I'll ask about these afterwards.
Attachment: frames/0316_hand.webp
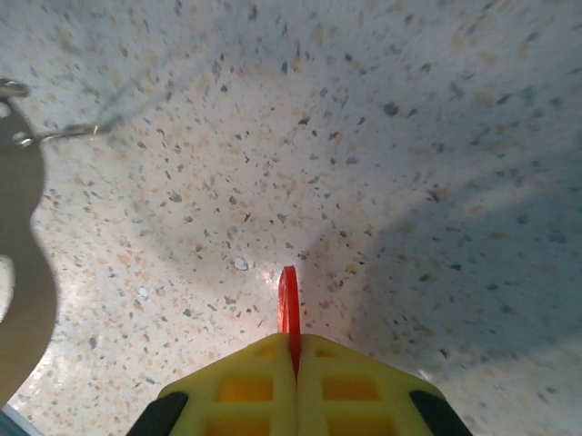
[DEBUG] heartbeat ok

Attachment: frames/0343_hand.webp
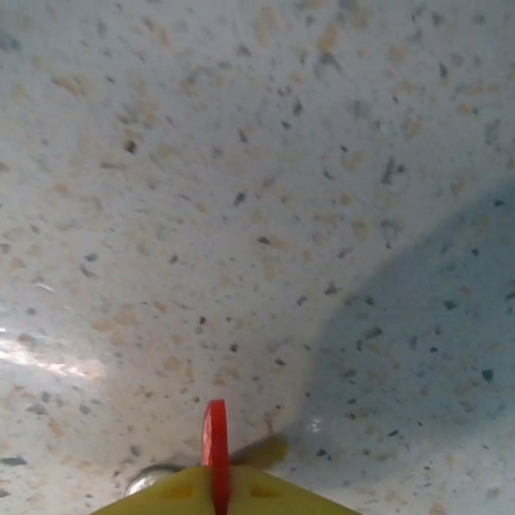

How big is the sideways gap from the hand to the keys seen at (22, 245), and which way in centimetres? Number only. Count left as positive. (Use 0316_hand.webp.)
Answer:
10.9
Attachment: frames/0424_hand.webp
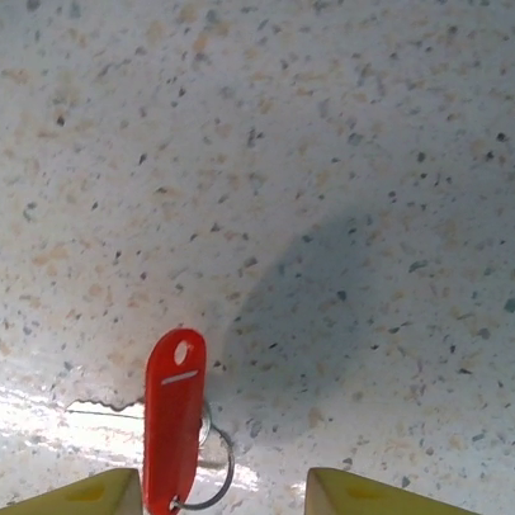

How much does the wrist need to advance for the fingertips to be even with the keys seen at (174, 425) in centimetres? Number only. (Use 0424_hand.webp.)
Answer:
2.7
